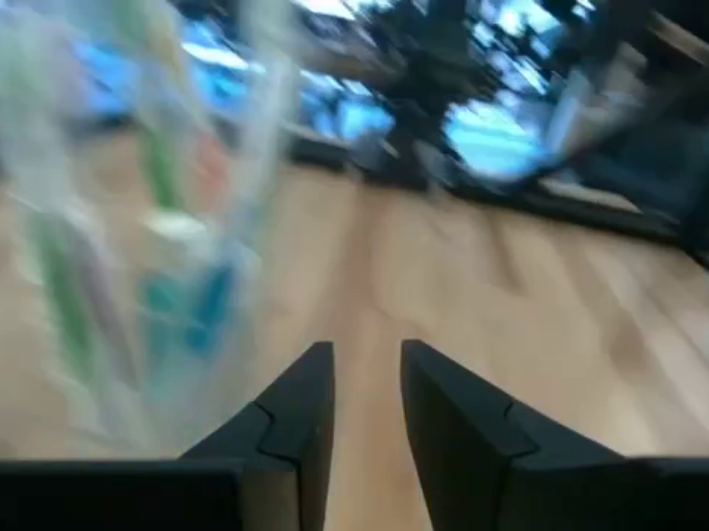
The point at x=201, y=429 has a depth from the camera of 0.21 m.
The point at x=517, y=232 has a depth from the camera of 0.55 m.
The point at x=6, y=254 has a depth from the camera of 0.32 m.
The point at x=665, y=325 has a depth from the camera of 0.42 m.
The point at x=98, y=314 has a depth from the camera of 0.16 m.
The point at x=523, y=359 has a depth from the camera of 0.34 m.
